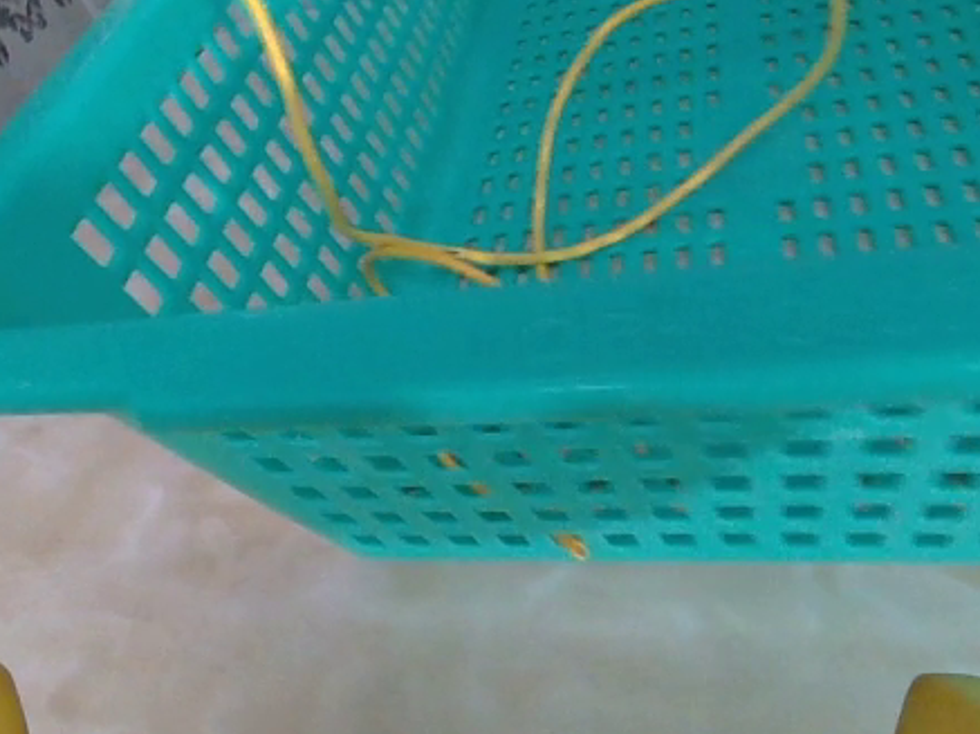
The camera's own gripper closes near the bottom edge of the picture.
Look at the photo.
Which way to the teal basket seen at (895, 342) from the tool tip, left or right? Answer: right
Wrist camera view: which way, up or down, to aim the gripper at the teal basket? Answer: up
